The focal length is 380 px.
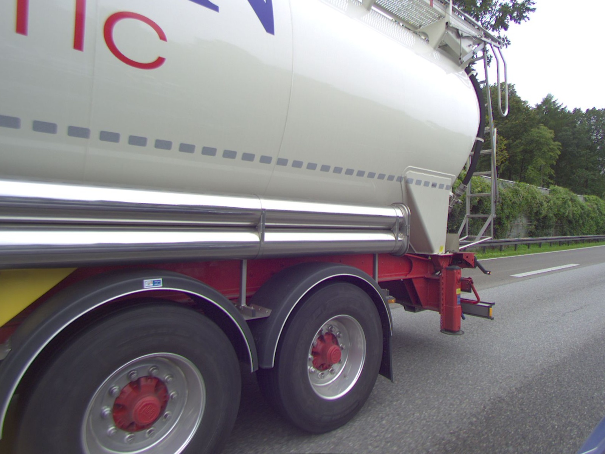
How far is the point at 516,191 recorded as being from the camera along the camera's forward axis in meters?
23.6

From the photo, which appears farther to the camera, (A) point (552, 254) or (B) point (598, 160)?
(B) point (598, 160)

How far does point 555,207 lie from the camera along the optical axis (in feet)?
90.7

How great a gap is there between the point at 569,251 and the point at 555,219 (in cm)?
739

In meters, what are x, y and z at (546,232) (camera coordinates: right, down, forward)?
(18.51, 0.43, 27.60)

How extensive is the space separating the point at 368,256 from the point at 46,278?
253cm

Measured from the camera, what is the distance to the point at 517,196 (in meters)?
23.2

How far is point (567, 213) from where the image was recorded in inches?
1132

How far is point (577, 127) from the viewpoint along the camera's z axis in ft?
212

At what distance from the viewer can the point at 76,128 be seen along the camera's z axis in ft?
6.03

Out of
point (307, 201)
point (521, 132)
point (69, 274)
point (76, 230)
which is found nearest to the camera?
point (69, 274)

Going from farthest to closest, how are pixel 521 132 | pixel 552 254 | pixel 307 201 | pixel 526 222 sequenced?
pixel 521 132
pixel 526 222
pixel 552 254
pixel 307 201

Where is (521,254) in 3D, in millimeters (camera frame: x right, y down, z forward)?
(10929, 1341, 18213)

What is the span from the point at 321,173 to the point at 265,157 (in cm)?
58

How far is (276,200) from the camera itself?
2657 mm

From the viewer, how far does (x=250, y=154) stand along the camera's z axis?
233cm

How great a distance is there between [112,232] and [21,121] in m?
2.10

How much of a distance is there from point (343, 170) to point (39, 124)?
1.87m

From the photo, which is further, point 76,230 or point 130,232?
point 130,232

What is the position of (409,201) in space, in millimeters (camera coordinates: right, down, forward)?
(1059, -247, 3661)

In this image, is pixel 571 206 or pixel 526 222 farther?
pixel 571 206

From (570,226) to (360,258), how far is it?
36008 mm

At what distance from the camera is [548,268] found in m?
12.4
